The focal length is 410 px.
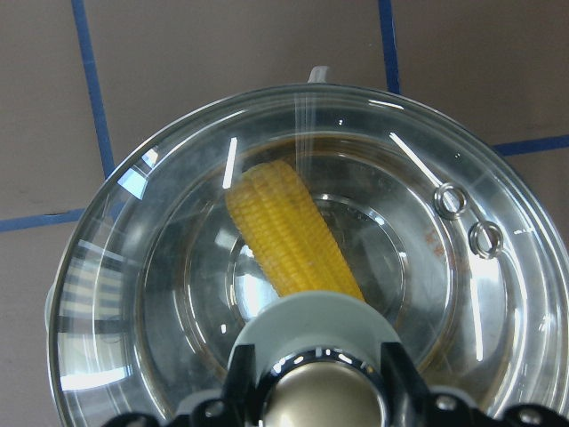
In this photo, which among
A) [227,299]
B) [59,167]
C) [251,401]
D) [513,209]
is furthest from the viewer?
[59,167]

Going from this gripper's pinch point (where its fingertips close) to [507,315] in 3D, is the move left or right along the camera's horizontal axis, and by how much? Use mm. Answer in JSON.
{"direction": "right", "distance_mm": 106}

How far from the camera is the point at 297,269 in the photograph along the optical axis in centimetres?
25.0

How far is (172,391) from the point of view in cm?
24.8

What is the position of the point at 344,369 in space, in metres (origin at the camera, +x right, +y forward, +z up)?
(0.018, 0.138, -0.053)

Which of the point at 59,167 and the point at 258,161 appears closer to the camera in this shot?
the point at 258,161

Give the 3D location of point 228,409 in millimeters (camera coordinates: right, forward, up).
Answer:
(-16, 109, -53)

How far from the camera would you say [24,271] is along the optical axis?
35.8cm

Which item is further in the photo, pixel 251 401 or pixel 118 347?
pixel 118 347

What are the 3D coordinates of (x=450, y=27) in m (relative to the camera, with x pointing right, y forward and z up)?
(0.125, 0.318, 0.143)

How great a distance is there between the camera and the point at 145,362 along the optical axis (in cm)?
23.6

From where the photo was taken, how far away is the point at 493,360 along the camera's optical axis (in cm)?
21.5

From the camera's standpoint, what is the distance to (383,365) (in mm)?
148

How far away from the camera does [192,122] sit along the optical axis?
0.19m

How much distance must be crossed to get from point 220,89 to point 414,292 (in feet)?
0.71

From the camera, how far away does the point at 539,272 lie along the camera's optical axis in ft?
0.66

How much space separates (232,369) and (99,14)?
12.47 inches

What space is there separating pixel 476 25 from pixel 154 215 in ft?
0.92

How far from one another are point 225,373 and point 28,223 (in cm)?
21.6

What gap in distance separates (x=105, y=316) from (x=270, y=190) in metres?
0.11

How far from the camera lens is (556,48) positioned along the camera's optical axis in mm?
316

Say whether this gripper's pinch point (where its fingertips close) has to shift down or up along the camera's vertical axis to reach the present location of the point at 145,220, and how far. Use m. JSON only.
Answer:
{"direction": "up", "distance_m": 0.055}

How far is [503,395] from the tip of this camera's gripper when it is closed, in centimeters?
11.4

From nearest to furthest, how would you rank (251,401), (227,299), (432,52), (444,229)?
1. (251,401)
2. (444,229)
3. (227,299)
4. (432,52)

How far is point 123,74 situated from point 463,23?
273 mm

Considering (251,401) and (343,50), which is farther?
(343,50)

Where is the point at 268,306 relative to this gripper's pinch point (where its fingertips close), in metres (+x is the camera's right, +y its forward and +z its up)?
(-0.020, 0.005, 0.022)
